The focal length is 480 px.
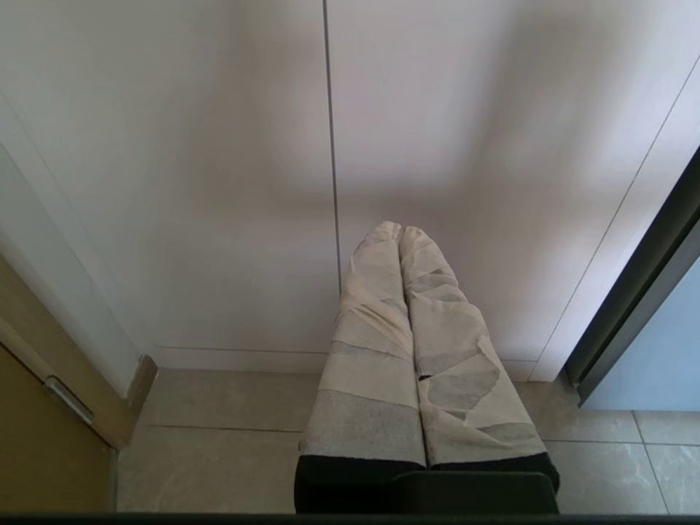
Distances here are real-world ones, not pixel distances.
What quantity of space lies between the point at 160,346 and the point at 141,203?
46.2 centimetres

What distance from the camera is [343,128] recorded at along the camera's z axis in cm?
68.8

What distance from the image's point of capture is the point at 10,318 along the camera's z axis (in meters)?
0.70

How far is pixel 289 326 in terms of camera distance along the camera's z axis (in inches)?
42.25

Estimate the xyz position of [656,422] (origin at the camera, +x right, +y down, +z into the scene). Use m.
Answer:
(0.747, 0.391, 1.160)

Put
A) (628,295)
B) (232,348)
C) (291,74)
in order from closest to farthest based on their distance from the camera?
(291,74), (628,295), (232,348)

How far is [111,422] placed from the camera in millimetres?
1015

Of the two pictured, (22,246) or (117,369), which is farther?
(117,369)

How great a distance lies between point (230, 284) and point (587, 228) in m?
0.66

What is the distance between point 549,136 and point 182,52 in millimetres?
505

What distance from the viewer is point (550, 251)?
0.86m

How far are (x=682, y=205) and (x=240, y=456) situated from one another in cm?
101.2

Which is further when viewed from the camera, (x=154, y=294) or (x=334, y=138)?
(x=154, y=294)

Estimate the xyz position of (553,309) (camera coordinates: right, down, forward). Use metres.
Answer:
(0.420, 0.097, 0.994)

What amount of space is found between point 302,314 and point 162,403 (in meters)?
0.44

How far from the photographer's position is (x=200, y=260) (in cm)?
90.5

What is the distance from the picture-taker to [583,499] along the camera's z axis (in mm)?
1058

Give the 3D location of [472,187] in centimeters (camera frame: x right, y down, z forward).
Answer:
(19.1, -12.0, 76.0)

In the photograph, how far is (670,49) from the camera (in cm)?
58.2

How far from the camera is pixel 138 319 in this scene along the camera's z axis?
104.4 cm

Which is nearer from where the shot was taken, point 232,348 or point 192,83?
point 192,83

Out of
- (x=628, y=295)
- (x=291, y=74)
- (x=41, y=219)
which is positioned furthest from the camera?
(x=628, y=295)

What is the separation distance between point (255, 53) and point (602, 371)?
0.94m
